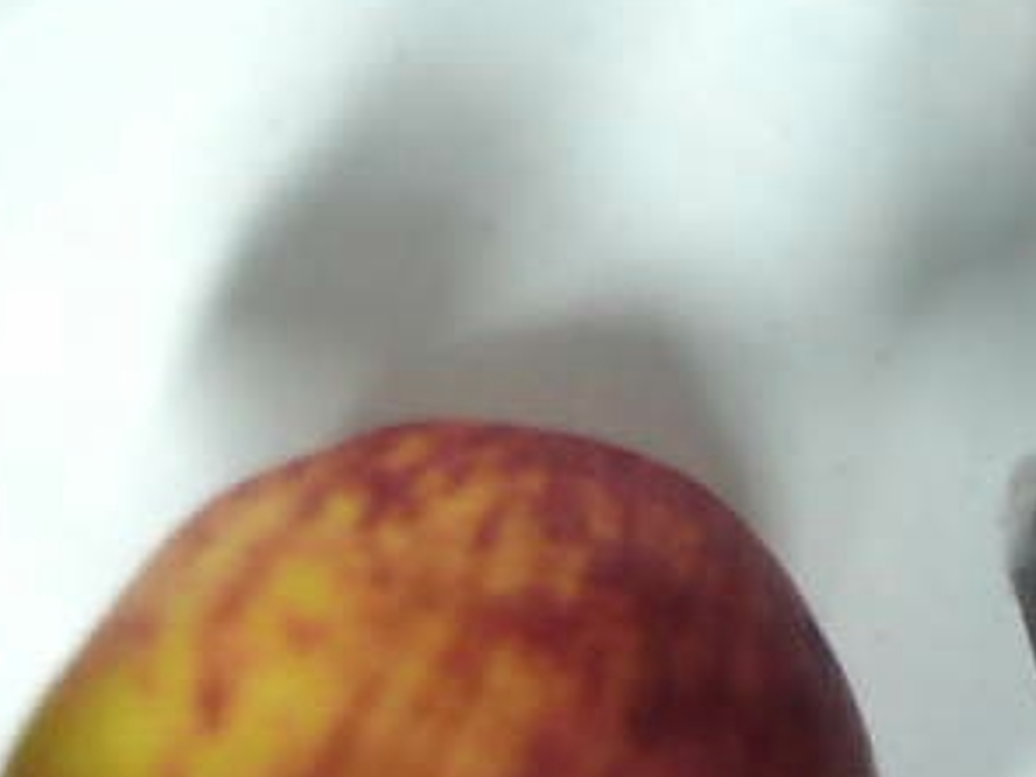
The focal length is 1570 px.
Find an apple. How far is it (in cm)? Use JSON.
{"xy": [449, 747], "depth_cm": 9.7}
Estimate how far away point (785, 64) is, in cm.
15.4
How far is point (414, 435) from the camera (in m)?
0.13
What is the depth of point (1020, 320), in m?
0.16
